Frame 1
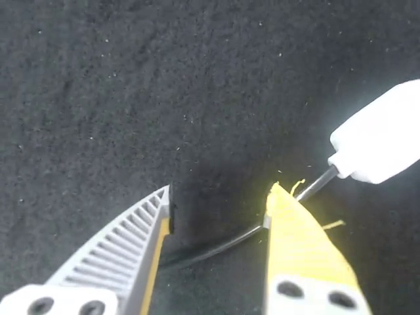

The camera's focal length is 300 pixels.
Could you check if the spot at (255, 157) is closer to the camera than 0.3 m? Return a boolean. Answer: true
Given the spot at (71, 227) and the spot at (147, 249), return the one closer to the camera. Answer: spot at (147, 249)
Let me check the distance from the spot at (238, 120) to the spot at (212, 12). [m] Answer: 0.06
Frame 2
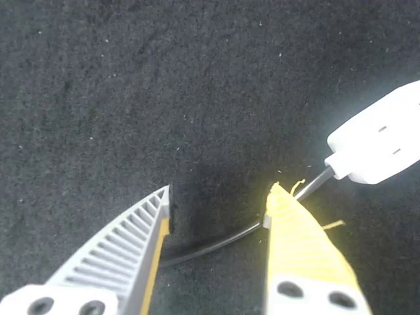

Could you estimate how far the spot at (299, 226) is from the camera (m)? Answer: 0.10
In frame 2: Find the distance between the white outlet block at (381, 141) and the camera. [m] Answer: 0.13
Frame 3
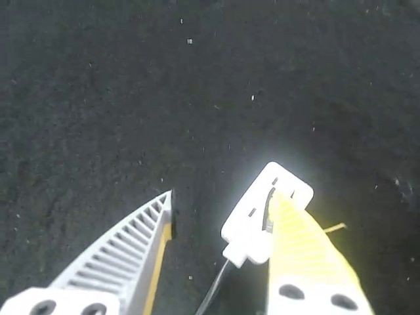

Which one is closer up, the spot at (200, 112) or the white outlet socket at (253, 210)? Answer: white outlet socket at (253, 210)
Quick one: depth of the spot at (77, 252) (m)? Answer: 0.17
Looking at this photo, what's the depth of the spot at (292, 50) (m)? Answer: 0.23
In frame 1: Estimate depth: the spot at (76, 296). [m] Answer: 0.07
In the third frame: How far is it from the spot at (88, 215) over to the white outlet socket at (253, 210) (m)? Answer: 0.10
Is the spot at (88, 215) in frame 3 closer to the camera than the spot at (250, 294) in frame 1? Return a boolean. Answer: false
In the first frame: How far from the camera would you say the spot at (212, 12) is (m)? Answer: 0.15
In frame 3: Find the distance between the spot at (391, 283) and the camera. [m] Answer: 0.16
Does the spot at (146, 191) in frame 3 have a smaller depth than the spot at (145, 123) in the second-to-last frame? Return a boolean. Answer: false
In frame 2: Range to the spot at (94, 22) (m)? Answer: 0.15
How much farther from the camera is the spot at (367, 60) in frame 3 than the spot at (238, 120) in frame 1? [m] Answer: 0.08
